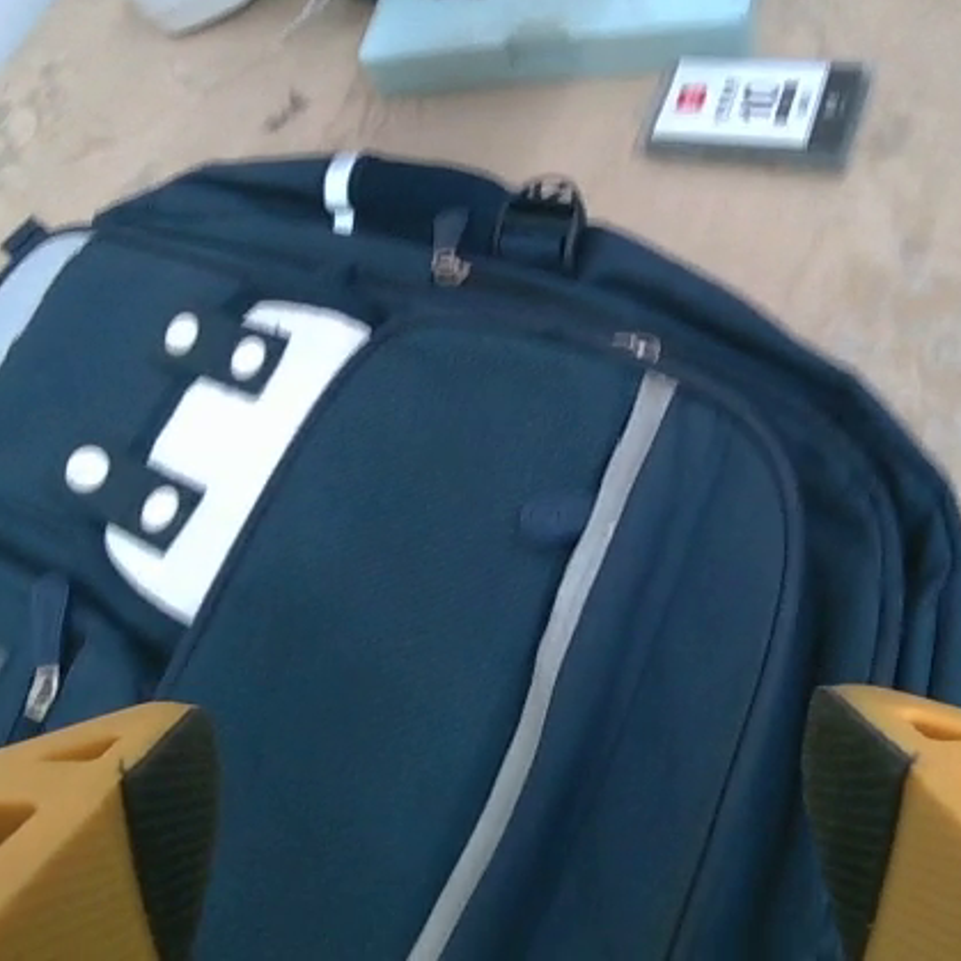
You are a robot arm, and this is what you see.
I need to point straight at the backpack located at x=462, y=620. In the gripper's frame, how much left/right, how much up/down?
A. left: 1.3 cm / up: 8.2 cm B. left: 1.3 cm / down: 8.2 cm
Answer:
B. left: 1.3 cm / down: 8.2 cm
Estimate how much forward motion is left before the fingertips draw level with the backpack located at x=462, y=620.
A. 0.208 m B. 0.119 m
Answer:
B. 0.119 m
